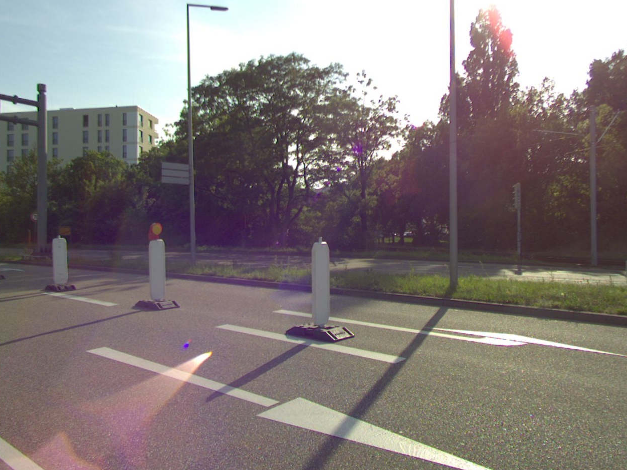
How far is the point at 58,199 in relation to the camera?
48.0m

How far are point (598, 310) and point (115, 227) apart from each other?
124ft

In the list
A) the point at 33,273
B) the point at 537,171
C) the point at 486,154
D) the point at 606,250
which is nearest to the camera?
the point at 33,273

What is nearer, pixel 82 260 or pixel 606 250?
pixel 82 260

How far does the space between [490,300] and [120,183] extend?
44.1m

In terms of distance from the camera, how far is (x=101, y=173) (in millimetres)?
51952

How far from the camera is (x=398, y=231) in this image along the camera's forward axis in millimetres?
68119

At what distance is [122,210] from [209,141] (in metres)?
17.8

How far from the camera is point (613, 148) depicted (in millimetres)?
27652

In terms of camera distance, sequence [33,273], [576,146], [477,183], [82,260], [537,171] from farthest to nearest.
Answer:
1. [477,183]
2. [537,171]
3. [576,146]
4. [82,260]
5. [33,273]

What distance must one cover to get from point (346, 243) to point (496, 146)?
53.5 ft

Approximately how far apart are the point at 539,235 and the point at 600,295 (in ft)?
86.3

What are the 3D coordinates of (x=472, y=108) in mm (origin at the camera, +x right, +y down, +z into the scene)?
(19735, -15303, 62691)

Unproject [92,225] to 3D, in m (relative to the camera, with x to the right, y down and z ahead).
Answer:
(-19.42, -0.83, 43.05)

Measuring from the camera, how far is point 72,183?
51.0 meters

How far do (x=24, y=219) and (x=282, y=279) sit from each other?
42.9 metres

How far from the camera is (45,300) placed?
32.2 feet

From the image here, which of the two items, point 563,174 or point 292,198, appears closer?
point 292,198

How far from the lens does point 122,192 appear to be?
134 feet

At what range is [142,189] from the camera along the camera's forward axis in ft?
143

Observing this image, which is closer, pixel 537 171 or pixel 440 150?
pixel 537 171

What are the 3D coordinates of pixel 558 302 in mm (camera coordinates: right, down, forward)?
(3707, 996, 7841)

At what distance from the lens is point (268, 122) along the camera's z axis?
30955 mm
